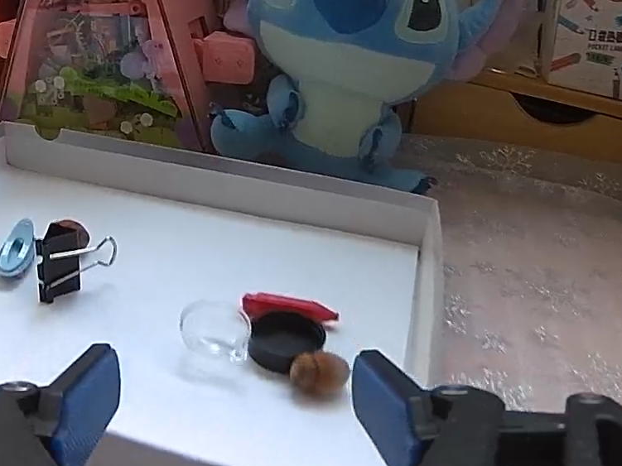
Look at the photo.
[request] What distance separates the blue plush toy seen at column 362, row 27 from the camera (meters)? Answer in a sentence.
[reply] Seen from the camera, the blue plush toy seen at column 362, row 27 lies at a depth of 0.375 m.
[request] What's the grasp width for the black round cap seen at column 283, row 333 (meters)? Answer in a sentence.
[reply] To grasp the black round cap seen at column 283, row 333, the gripper must open about 0.030 m.
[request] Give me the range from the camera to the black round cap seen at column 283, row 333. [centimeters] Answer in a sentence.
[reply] The black round cap seen at column 283, row 333 lies at roughly 26.6 cm from the camera.
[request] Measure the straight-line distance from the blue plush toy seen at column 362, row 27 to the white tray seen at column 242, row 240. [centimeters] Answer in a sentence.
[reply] Taking depth into account, the blue plush toy seen at column 362, row 27 and the white tray seen at column 242, row 240 are 15.4 cm apart.
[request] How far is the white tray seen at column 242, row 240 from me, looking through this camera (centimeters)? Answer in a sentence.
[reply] Relative to the camera, the white tray seen at column 242, row 240 sits at a depth of 35.4 cm.
